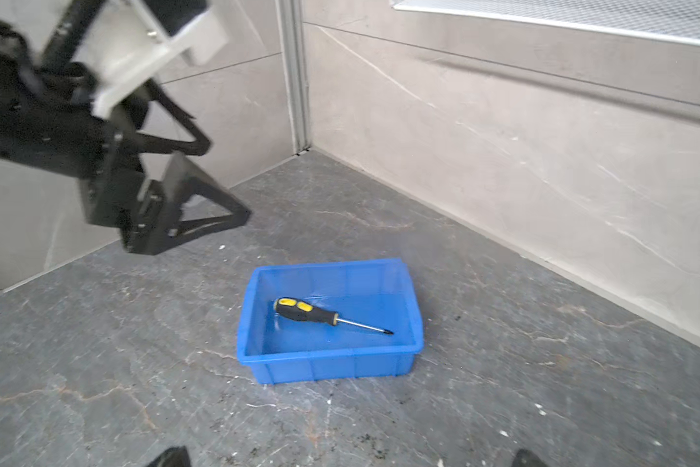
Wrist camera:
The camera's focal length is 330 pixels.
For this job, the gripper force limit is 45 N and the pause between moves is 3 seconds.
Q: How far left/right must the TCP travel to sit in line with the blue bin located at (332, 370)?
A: Left: 22 millimetres.
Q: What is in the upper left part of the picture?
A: A black and white gripper
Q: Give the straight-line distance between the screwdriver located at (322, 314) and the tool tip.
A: Approximately 330 millimetres.
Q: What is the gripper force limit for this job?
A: The gripper force limit is 45 N.
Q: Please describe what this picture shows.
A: A screwdriver lies in an open blue plastic bin on a dark grey marbled surface, with light grey walls behind it and a black and white gripper at the upper left.
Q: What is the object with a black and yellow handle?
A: A screwdriver
